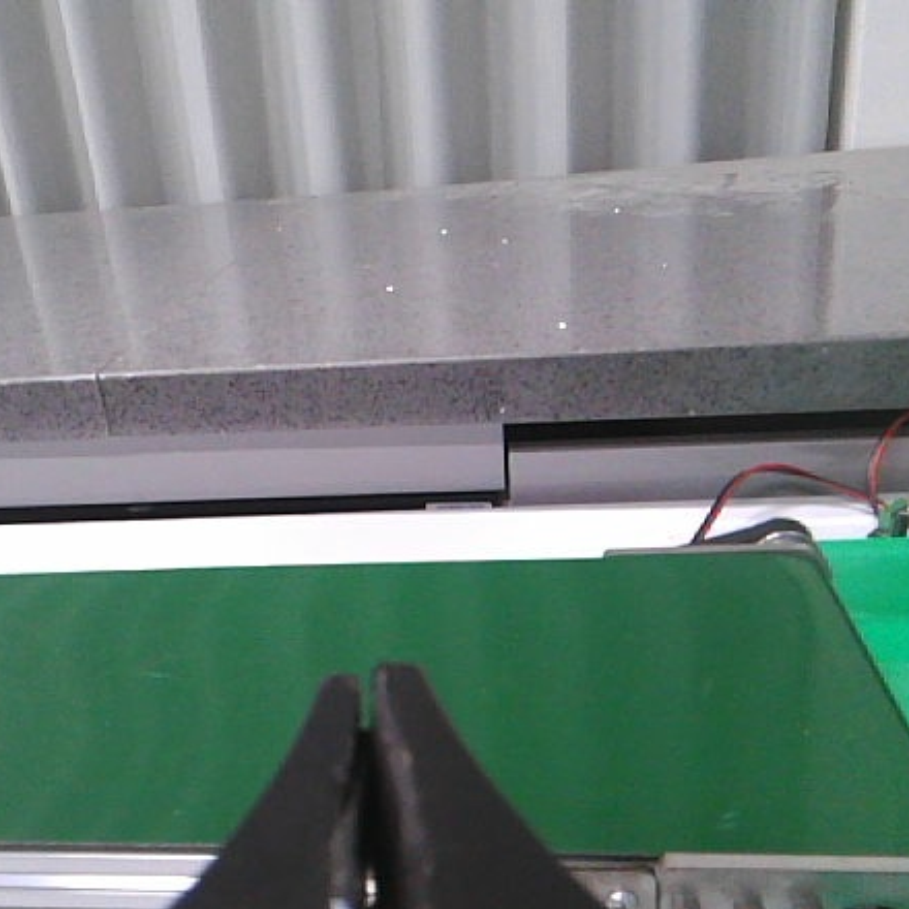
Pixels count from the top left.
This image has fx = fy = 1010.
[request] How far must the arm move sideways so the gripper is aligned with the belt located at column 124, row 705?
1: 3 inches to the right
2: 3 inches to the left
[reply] 2
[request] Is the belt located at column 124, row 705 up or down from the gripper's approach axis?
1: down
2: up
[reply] 1
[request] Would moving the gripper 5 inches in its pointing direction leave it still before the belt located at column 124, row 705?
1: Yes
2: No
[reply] 1
